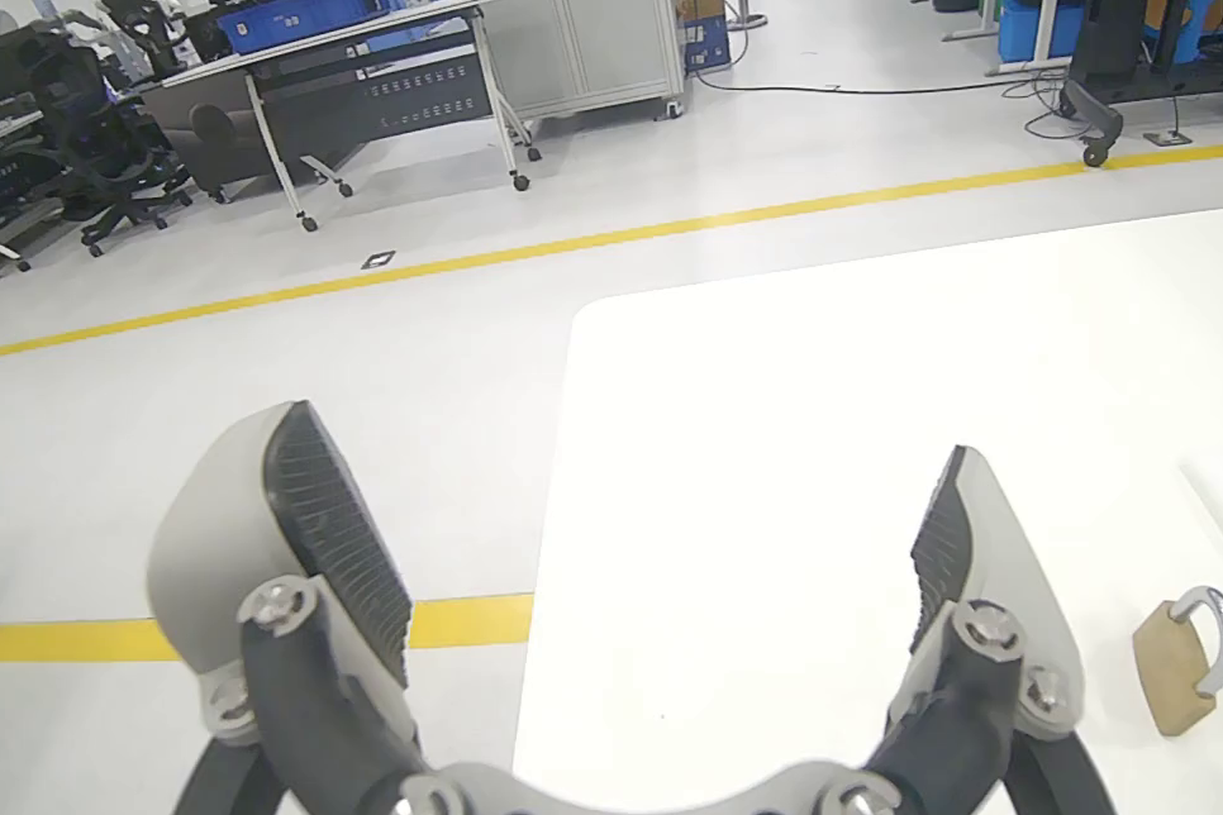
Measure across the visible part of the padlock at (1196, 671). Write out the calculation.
True size ≈ 4.2 cm
Edge pixels: (1173, 601), (1210, 711)
Apparent size = √((1210 − 1173)² + (711 − 601)²) = 116 px
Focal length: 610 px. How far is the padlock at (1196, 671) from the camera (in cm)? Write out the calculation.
Distance = focal length × true size ÷ apparent size = 610 × 4.2 ÷ 116 = 22.1 cm
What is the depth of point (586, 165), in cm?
267.4
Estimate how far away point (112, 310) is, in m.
2.527
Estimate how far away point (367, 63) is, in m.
2.472
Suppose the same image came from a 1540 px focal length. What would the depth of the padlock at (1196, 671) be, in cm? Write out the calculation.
Distance = focal length × true size ÷ apparent size = 1540 × 4.2 ÷ 116 = 55.8 cm
